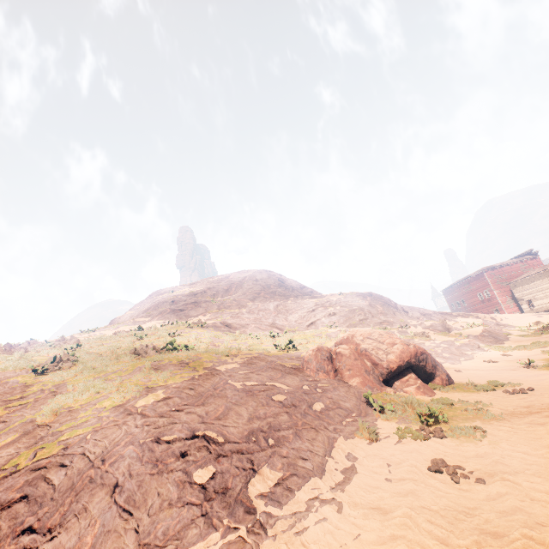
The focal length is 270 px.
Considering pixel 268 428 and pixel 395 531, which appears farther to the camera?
pixel 268 428

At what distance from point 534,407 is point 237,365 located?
8705 millimetres

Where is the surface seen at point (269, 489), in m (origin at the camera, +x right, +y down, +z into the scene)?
(-0.08, 3.77, 4.82)

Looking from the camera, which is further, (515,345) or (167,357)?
(515,345)

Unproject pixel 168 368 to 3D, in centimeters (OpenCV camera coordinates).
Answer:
(-351, 311, 909)

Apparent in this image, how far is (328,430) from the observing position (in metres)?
6.73

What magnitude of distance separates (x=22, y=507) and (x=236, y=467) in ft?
10.8

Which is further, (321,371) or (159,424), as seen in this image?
(321,371)

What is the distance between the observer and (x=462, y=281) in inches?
2438

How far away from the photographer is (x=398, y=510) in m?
4.24

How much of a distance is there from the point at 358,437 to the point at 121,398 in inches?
231

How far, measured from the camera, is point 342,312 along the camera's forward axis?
1198 inches

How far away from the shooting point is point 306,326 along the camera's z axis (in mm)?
28469

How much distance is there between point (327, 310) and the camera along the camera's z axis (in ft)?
105

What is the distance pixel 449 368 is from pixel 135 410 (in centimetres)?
1332

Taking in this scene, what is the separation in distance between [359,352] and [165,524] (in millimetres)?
8577

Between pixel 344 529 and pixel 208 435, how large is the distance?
3065 millimetres

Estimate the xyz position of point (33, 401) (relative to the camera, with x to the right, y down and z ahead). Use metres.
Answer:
(-6.54, 3.45, 7.43)

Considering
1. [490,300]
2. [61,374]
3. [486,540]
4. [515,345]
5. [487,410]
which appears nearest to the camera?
[486,540]

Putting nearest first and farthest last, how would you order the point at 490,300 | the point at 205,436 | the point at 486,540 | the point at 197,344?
the point at 486,540
the point at 205,436
the point at 197,344
the point at 490,300

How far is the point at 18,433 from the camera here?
5.95 m

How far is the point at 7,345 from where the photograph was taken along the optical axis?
11.2m

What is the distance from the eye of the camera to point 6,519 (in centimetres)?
404
